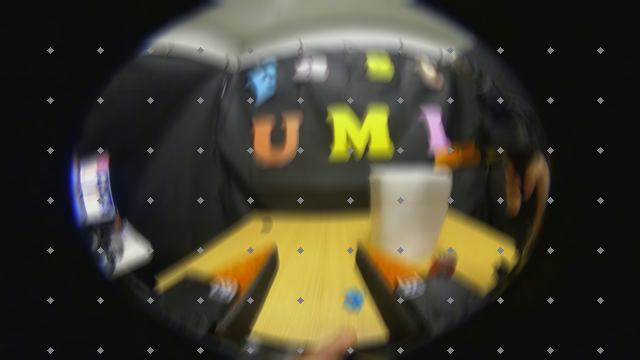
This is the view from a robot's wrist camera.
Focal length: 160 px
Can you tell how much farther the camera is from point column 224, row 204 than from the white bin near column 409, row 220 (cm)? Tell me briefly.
Estimated 56.3 cm.

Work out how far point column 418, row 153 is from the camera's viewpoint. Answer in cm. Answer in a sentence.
Point column 418, row 153 sits about 77.0 cm away.

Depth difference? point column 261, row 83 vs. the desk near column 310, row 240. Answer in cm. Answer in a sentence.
My estimate is 27.1 cm.

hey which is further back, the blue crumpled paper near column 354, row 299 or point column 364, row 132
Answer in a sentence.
Point column 364, row 132 is further away.

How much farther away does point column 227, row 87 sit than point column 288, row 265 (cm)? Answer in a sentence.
Point column 227, row 87 is 40.1 cm farther back.

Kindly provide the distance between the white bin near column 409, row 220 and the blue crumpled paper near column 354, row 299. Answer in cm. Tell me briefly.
Best guess: 21.3 cm.

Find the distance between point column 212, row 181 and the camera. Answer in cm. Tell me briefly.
Roughly 81.5 cm.

